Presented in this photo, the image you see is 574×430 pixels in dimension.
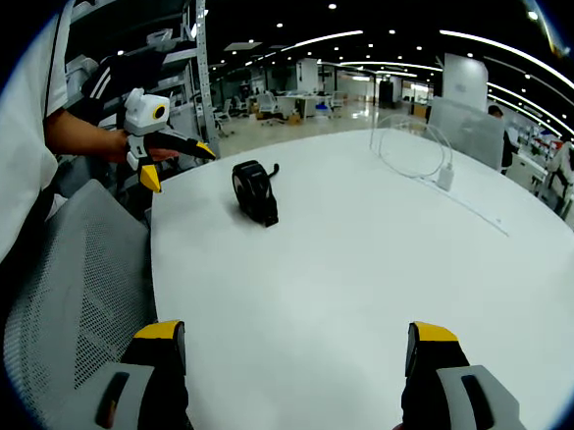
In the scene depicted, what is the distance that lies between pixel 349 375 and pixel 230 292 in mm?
158

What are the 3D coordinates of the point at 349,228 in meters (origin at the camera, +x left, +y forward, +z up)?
(-0.096, 0.307, -0.020)

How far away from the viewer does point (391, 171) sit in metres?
0.48

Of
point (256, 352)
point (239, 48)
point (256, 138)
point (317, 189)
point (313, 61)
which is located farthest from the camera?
point (313, 61)

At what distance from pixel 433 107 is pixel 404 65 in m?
5.34

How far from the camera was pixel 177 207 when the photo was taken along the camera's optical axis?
0.41 metres

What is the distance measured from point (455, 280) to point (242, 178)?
0.35 meters

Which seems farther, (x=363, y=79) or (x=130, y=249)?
(x=363, y=79)

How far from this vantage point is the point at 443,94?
317.6 centimetres

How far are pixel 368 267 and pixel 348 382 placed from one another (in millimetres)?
145

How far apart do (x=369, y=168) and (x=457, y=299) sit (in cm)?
38.8

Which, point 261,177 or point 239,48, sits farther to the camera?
point 239,48

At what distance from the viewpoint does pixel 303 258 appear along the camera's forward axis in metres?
0.26

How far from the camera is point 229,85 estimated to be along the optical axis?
4688 millimetres

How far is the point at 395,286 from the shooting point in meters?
0.21

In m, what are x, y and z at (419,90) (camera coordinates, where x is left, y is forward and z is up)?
(-3.535, 4.050, 3.437)

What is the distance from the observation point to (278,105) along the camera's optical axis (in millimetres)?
4160

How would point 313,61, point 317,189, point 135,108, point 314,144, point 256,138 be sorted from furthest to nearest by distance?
point 313,61
point 256,138
point 314,144
point 317,189
point 135,108

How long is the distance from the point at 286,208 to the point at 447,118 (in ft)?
3.57

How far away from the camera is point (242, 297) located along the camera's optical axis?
8.57 inches

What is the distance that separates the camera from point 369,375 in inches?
5.32

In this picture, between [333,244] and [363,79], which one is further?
[363,79]

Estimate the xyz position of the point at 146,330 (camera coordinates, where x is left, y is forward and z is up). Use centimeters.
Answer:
(7.7, 8.1, -6.1)
